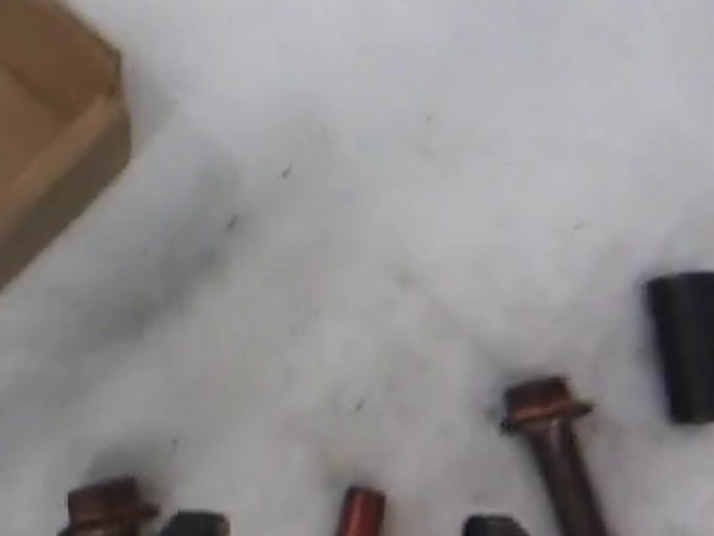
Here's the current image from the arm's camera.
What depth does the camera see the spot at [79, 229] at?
21.7 centimetres
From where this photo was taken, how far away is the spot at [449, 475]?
21.8 centimetres
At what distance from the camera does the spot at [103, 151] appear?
19.5 centimetres
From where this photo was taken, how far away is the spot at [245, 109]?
23.1 centimetres
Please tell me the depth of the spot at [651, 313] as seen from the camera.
22.8 centimetres
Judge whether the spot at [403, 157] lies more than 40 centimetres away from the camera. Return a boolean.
false
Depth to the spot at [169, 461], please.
20.9 centimetres
